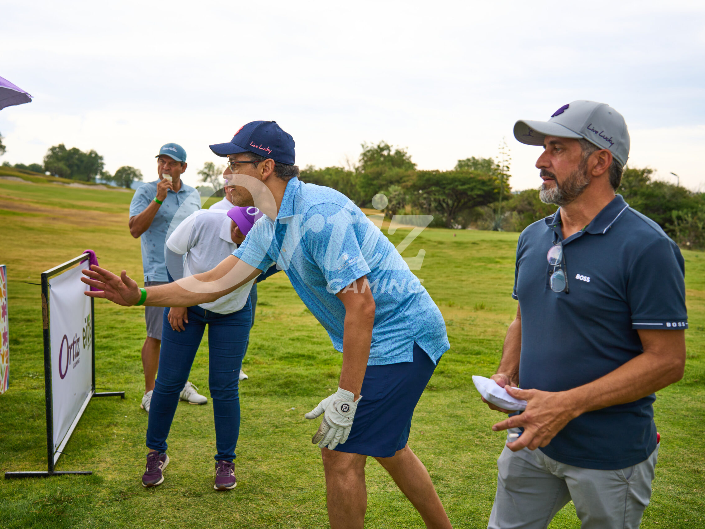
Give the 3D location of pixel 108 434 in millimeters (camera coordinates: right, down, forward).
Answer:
(-1894, 1324, 4087)

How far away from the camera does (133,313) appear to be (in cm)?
1047

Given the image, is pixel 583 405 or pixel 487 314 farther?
pixel 487 314

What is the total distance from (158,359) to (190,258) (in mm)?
1495

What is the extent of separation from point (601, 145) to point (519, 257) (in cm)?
55

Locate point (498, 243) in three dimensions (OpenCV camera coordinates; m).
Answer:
(7.84, -1.12, 28.60)

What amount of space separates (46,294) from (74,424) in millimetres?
1347

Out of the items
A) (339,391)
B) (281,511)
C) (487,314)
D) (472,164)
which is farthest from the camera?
(472,164)

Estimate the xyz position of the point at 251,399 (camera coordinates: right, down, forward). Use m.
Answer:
(-0.97, 1.30, 5.09)

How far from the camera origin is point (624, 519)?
178cm

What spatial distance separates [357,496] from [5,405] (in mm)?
3888

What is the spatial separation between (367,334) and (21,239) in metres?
25.7

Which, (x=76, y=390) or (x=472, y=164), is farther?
(x=472, y=164)

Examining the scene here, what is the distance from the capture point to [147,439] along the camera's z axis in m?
3.35

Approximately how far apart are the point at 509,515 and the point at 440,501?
65cm

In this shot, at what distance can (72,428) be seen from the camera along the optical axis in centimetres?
395

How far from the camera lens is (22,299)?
1121cm

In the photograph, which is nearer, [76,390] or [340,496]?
[340,496]

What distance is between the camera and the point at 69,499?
3065mm

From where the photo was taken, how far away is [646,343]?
1642 millimetres

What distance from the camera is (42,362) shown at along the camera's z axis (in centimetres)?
603

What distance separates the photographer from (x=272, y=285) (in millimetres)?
16762

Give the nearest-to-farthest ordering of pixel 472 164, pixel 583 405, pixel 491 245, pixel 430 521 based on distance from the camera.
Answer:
1. pixel 583 405
2. pixel 430 521
3. pixel 491 245
4. pixel 472 164
